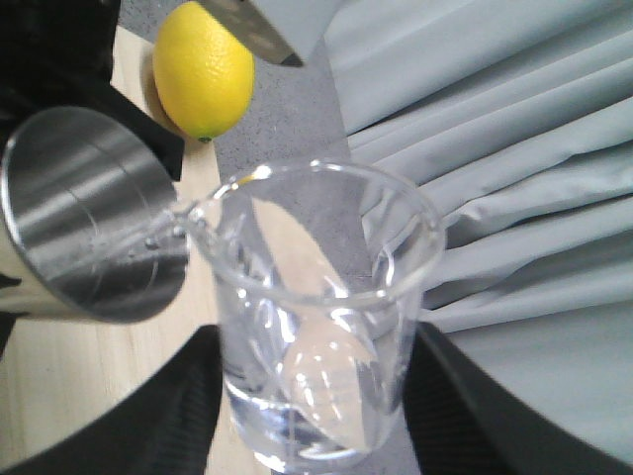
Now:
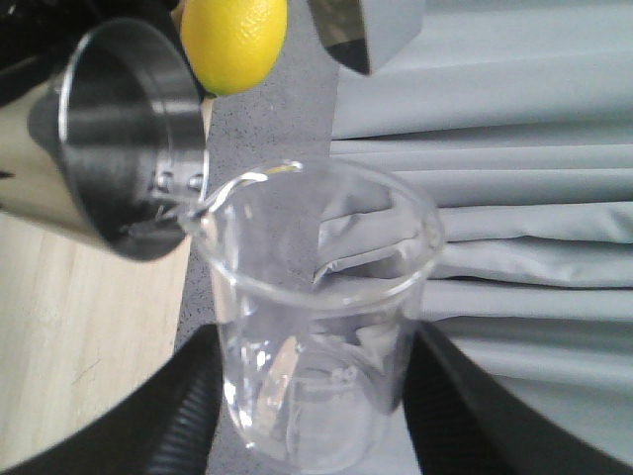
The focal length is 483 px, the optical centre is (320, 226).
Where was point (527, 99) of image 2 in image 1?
[525, 20]
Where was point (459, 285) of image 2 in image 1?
[525, 229]
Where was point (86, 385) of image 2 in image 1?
hidden
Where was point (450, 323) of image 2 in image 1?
[528, 270]
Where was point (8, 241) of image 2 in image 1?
[65, 337]
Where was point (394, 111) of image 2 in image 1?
[397, 85]
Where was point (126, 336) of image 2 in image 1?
hidden
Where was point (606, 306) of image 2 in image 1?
out of view
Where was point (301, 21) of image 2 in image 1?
hidden
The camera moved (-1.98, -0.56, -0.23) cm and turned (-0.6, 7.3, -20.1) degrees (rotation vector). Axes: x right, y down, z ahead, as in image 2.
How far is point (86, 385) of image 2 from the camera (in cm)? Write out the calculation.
Match in image 1: hidden, so can't triangulate
Estimated depth: about 25.1 cm
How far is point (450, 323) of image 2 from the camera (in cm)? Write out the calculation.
Match in image 1: (528, 270)
Lens distortion: small
With the camera's turn undone = (528, 270) rotated by (0.6, -7.3, 20.1) degrees = (434, 319)
Parallax in x = 434 - 450 = -16 px
Pixels from centre = 434 - 320 = 114 px
Depth = (focal length * move right - pixels from centre * move ahead) / parallax = (483 * (-1.98) - 114 * (-0.23)) / (-16) = (-956.34 - (-26.22)) / (-16) = -930.12 / (-16) = 58.1 cm
